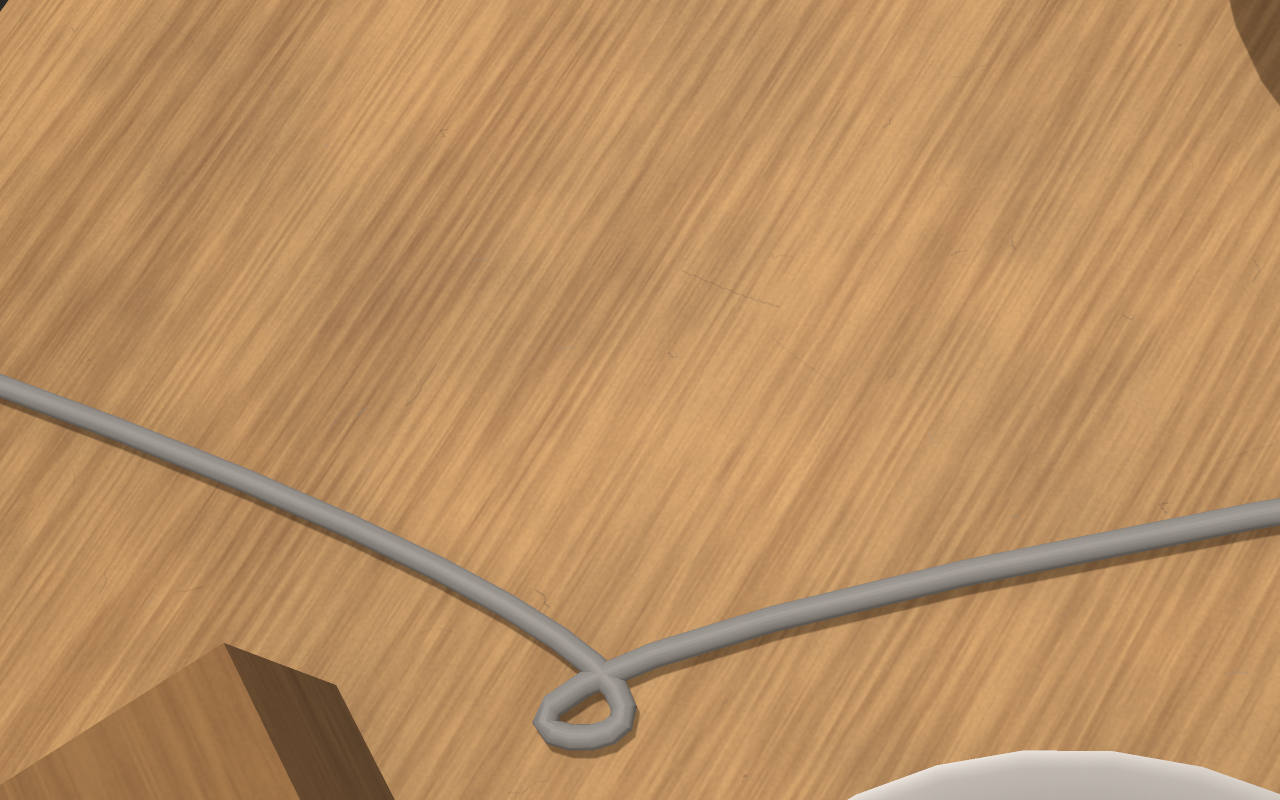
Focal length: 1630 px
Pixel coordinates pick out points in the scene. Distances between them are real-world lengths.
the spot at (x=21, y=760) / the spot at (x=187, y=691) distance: 0.079 m
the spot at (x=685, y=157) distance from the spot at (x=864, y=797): 0.136 m
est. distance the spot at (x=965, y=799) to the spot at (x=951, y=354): 0.086 m
